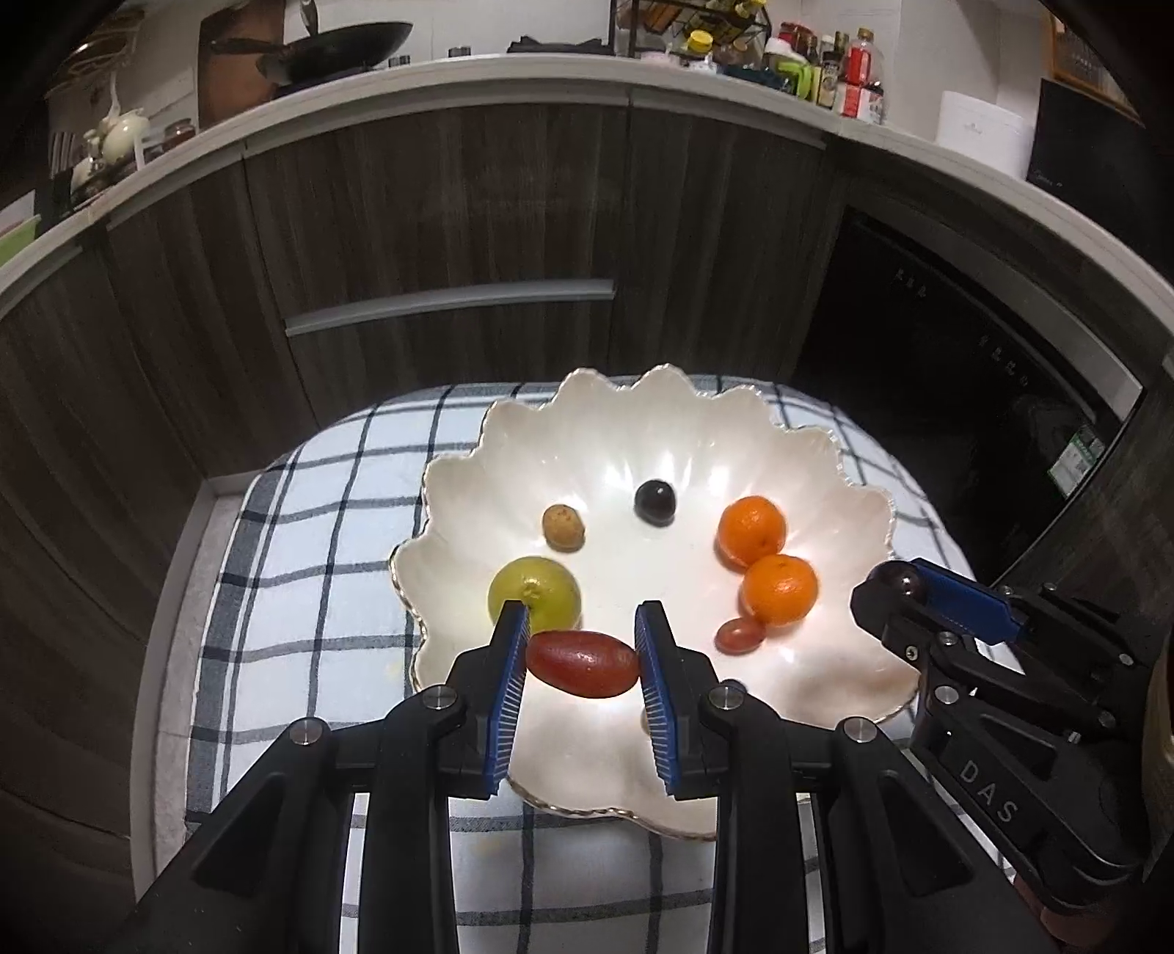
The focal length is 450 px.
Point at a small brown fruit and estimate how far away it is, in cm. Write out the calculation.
Location: (563, 528)
Edge pixels: (563, 504), (563, 552)
Size in the image = 552 - 504 = 48 px
Physical size ≈ 3.0 cm
Distance from the camera = focal length * physical size / size in the image = 450 * 3.0 / 48 = 28.1 cm
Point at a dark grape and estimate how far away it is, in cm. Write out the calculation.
Location: (654, 501)
Edge pixels: (654, 479), (654, 527)
Size in the image = 527 - 479 = 48 px
Physical size ≈ 3.1 cm
Distance from the camera = focal length * physical size / size in the image = 450 * 3.1 / 48 = 29.1 cm
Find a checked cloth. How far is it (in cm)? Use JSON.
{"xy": [330, 529], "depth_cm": 28.5}
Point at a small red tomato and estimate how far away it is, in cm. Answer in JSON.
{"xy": [739, 635], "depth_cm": 23.2}
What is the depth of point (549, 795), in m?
0.140
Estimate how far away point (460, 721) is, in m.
0.071
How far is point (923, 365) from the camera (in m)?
0.512
